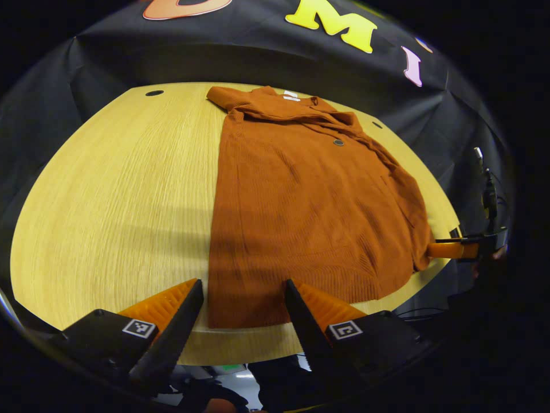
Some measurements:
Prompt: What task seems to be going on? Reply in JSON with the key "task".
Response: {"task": "folding a garment"}

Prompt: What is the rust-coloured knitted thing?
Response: A sweater

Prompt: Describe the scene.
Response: A rust-orange sweater lies on a light wooden table, seen through a wide-angle lens. Black and orange gripper fingers reach in from the bottom, and another orange-tipped gripper is at the right edge of the sweater. Dark fabric hangs behind the table, with colourful letters on it.

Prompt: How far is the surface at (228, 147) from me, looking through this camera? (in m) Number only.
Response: 0.235

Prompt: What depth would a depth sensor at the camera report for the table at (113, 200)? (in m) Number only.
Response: 0.147

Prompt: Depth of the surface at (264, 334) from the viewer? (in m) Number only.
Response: 0.118

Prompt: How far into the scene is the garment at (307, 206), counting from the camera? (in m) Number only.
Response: 0.208

